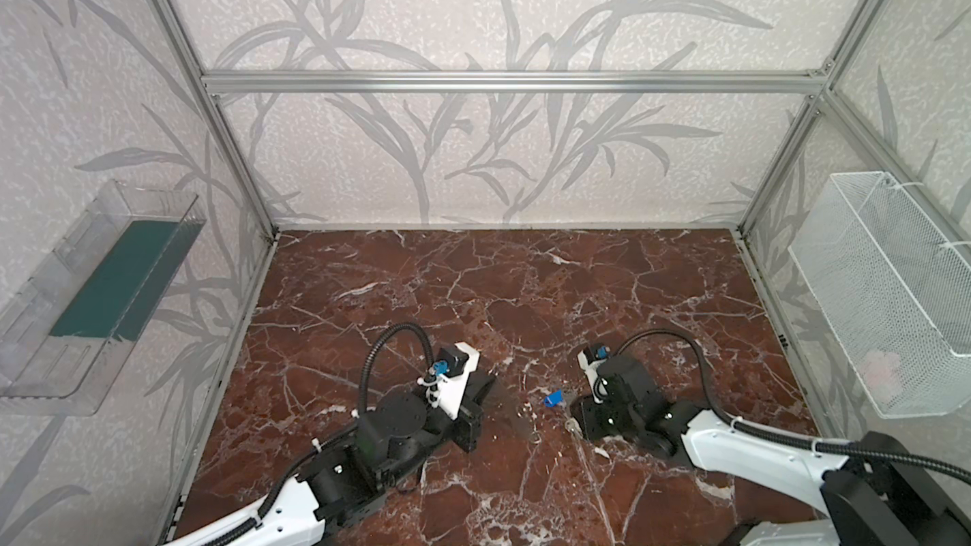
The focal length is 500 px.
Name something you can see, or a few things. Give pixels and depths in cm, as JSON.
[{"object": "pink object in basket", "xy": [879, 366], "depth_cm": 75.6}, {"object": "white wire mesh basket", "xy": [932, 347], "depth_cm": 62.0}, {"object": "green felt pad", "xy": [135, 274], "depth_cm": 65.8}]
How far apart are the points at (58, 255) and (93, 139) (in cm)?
18.2
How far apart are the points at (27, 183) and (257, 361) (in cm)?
49.2
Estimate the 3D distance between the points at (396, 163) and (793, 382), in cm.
94.1
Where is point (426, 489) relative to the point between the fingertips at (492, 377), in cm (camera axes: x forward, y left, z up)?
11.2, 11.0, -21.2
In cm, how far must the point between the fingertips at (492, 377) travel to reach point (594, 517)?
31.3
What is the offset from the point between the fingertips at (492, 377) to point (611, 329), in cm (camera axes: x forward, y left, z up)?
32.5, -25.4, 3.3
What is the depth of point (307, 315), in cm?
107.5
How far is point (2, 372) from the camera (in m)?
0.592
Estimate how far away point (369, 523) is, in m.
0.816
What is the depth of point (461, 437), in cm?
65.6
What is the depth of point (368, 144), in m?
1.093
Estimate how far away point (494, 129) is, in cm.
107.3
